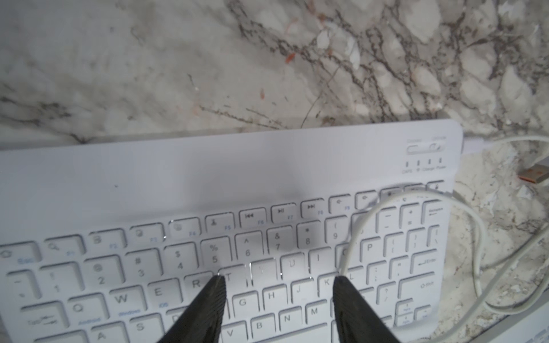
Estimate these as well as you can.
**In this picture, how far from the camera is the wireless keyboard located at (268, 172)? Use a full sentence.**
The z-distance from the camera to the wireless keyboard located at (268, 172) is 10.2 centimeters.

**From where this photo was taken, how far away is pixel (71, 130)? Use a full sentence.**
The z-distance from the camera to pixel (71, 130) is 8.5 centimeters.

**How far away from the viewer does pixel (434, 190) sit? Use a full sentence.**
In this image, the depth of pixel (434, 190) is roughly 12.8 centimeters.

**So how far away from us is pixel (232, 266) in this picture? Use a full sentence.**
In camera coordinates, pixel (232, 266) has a depth of 10.7 centimeters.

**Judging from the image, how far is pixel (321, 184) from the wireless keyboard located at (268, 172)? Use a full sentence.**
The 3D distance between pixel (321, 184) and the wireless keyboard located at (268, 172) comes to 3.2 centimeters.

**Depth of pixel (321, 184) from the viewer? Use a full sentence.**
Along the camera's viewing axis, pixel (321, 184) is 10.9 centimeters out.

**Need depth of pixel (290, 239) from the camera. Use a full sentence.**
In camera coordinates, pixel (290, 239) has a depth of 11.1 centimeters.

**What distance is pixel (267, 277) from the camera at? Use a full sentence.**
Pixel (267, 277) has a depth from the camera of 11.2 centimeters.

